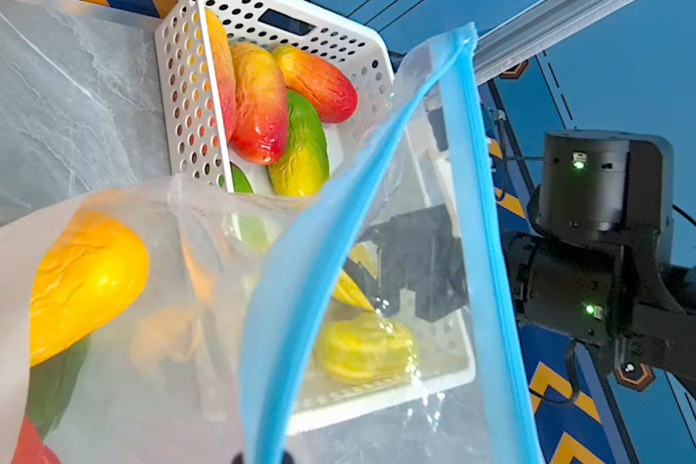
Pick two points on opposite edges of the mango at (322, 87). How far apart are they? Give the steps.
Real size ≈ 10.2 cm
Edges: (281, 45), (350, 116)
Size in pixels = sqrt((350 - 281)^2 + (116 - 45)^2) = 99 px
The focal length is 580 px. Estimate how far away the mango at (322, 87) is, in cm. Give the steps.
Distance = focal length * real size / size in pixels = 580 * 10.2 / 99 = 59.8 cm
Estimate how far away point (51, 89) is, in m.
0.437
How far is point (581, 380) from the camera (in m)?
0.727
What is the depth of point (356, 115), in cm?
63.7
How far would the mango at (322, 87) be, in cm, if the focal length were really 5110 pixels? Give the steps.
Distance = focal length * real size / size in pixels = 5110 * 10.2 / 99 = 526.5 cm
